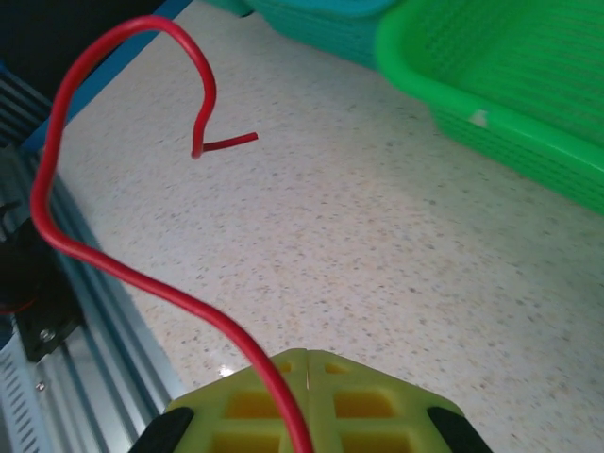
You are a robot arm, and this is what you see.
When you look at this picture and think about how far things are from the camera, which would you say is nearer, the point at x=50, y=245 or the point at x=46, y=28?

The point at x=50, y=245

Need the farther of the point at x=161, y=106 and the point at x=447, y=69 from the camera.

The point at x=161, y=106

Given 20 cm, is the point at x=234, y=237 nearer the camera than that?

No

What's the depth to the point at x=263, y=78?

43.7 cm

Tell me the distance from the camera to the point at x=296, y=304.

30.4 cm

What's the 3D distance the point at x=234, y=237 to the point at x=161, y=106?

25.2 cm

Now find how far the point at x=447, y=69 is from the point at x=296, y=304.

23.8 cm

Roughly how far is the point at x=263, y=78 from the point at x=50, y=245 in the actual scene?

32.8 cm

